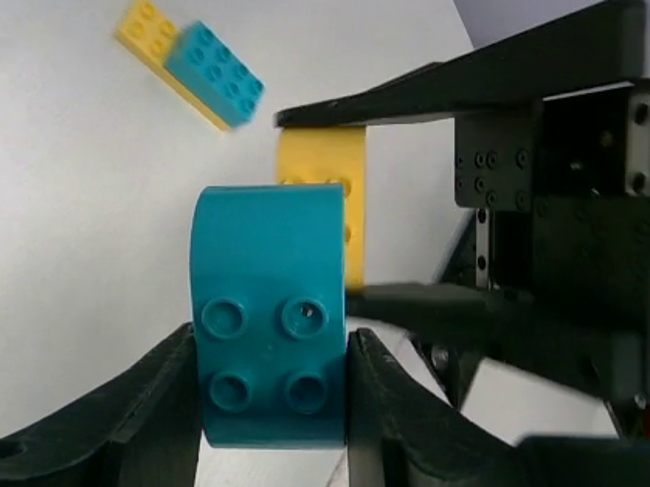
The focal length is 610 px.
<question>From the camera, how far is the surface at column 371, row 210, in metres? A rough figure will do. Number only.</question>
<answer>0.54</answer>
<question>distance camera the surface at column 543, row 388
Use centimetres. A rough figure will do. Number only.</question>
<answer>78</answer>
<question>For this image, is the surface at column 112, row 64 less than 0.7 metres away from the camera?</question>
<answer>Yes</answer>
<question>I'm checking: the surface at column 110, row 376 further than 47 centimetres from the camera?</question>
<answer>No</answer>
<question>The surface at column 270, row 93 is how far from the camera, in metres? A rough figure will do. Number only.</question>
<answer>0.46</answer>
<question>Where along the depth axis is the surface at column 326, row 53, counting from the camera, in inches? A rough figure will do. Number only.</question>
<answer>20</answer>
